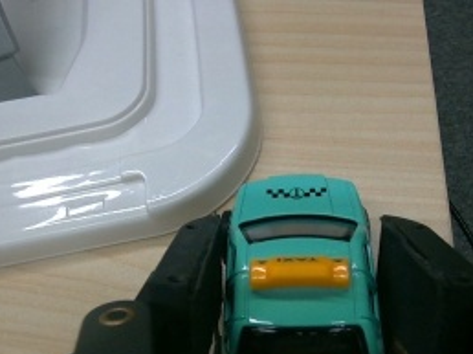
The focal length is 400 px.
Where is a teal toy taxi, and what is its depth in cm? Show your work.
Location: (301, 310)
Endpoints: (222, 302), (376, 302)
Apparent span = 376 − 222 = 154 px
Physical span ≈ 3.3 cm
Depth = focal length × physical span ÷ apparent span = 400 × 3.3 ÷ 154 = 8.6 cm
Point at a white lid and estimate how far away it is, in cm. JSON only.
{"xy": [61, 138], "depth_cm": 13.4}
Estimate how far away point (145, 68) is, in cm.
14.8
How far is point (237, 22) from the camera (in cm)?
15.6
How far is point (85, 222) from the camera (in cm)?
11.8
